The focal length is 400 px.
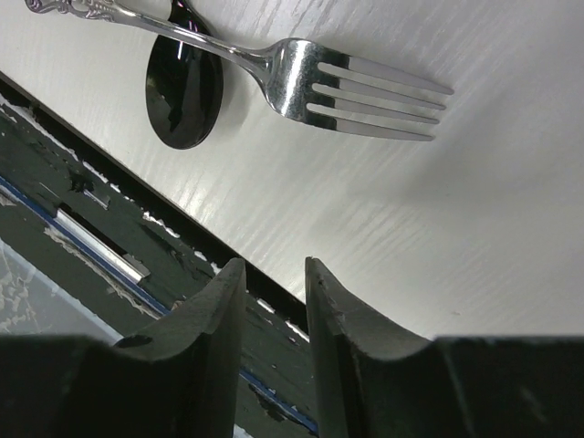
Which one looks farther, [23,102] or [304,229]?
[23,102]

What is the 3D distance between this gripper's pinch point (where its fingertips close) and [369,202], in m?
0.052

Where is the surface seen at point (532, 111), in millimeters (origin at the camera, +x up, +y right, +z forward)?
(36, 81, 135)

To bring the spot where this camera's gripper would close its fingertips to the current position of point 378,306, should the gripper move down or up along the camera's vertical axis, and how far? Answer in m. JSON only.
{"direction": "down", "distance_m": 0.025}

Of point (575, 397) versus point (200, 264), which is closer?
point (575, 397)

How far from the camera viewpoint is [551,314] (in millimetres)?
165

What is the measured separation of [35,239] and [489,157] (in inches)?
10.91

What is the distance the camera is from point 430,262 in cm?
17.4

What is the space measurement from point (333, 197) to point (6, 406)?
0.154 m

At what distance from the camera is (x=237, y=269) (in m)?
0.128

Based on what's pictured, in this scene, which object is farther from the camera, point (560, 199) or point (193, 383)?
point (560, 199)

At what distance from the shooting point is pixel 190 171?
0.197 m

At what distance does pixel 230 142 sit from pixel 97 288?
0.158m

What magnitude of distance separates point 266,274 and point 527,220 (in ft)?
0.400

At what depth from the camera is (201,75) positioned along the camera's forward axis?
0.156 meters

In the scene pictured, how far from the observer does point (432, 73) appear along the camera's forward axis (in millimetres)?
140

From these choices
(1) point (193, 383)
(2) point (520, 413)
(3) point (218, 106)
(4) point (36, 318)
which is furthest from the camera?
(4) point (36, 318)

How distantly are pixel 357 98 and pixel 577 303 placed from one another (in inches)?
4.70

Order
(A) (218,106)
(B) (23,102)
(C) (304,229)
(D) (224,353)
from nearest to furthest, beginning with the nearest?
(D) (224,353), (A) (218,106), (C) (304,229), (B) (23,102)

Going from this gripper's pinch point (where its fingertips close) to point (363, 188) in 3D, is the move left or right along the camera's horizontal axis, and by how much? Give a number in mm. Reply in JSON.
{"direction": "right", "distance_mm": 37}

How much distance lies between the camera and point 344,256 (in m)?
0.188

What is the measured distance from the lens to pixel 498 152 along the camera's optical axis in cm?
14.4

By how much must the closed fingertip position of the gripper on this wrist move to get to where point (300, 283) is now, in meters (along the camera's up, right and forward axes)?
(-0.016, 0.011, 0.056)

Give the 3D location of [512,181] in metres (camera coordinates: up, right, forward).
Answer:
(0.014, 0.081, 0.147)

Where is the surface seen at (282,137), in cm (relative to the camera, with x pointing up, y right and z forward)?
(3.5, -0.4, 17.1)

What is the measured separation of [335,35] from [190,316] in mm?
113

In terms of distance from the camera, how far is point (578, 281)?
0.511 ft
